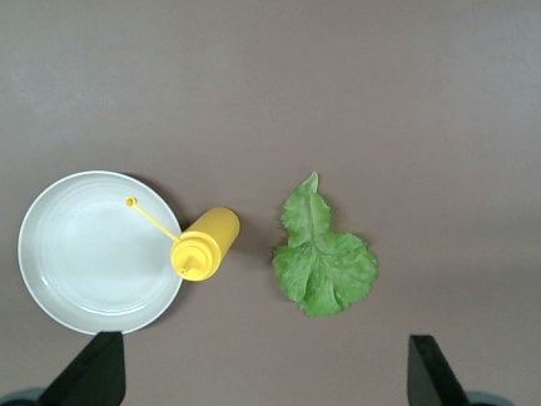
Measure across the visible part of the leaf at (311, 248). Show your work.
True size ~ 13.7 cm
Endpoints: (284, 211), (350, 303)
Size in pixels = sqrt((350 - 284)**2 + (303 - 211)**2) = 113 px
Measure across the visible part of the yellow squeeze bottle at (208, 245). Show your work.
True size ~ 4.2 cm
Endpoints: (190, 227), (222, 259)
Size in pixels = sqrt((222 - 190)**2 + (259 - 227)**2) = 45 px
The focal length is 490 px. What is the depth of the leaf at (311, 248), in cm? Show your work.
Depth = focal length * true size / size in pixels = 490 * 13.7 / 113 = 59.4 cm
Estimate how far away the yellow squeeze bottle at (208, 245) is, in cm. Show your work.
Depth = focal length * true size / size in pixels = 490 * 4.2 / 45 = 45.7 cm
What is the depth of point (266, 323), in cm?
59.8
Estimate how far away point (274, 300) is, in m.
0.596
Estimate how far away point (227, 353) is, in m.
0.602
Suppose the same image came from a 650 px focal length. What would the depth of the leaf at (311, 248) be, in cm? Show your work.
Depth = focal length * true size / size in pixels = 650 * 13.7 / 113 = 78.8 cm
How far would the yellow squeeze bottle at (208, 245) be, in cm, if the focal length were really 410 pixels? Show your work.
Depth = focal length * true size / size in pixels = 410 * 4.2 / 45 = 38.3 cm
